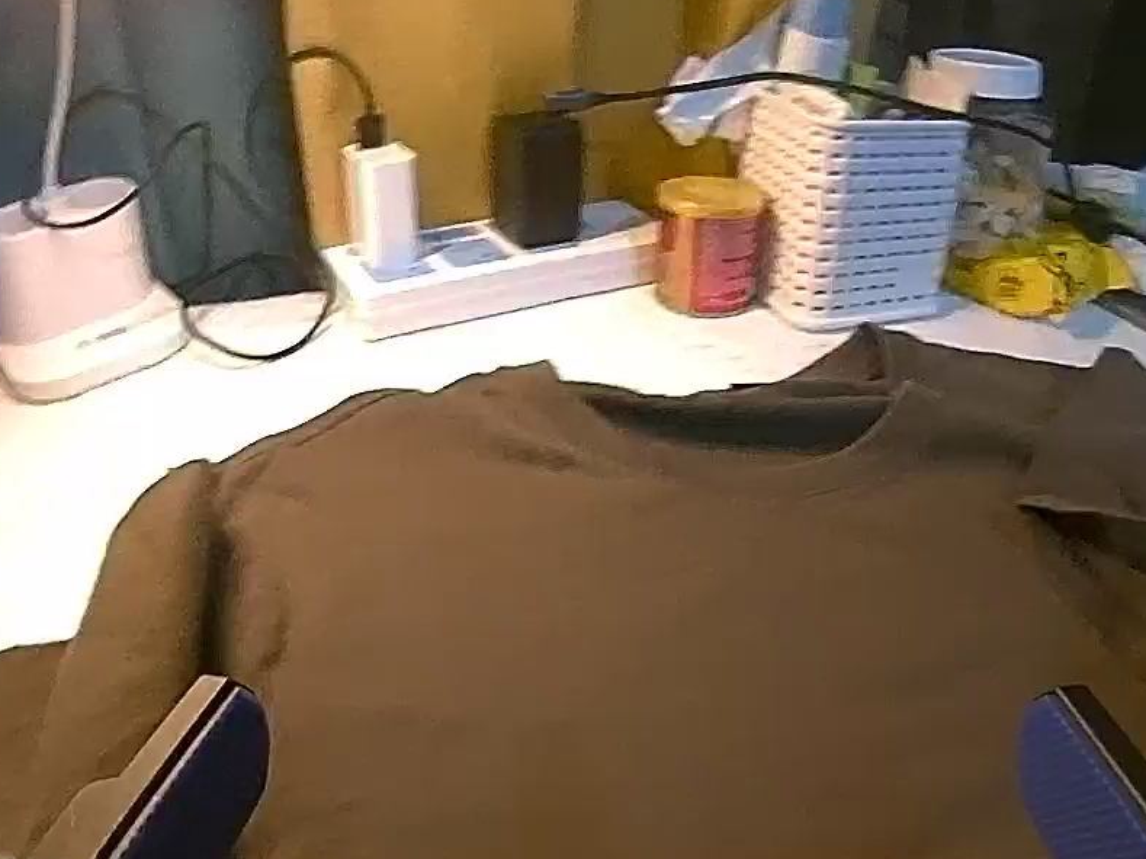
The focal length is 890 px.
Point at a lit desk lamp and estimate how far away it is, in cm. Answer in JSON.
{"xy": [77, 260], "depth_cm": 36.9}
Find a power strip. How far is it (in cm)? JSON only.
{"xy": [494, 268], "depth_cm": 44.3}
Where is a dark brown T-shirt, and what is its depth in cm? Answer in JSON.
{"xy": [652, 756], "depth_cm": 23.3}
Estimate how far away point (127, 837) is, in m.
0.072
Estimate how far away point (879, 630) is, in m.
0.279
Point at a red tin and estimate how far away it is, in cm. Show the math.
Pixel: (715, 224)
Edges: (711, 176), (711, 316)
Size in the image = 316 - 176 = 140 px
True size ≈ 7.4 cm
Depth = focal length * true size / size in the image = 890 * 7.4 / 140 = 47.0 cm
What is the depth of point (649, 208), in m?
0.522
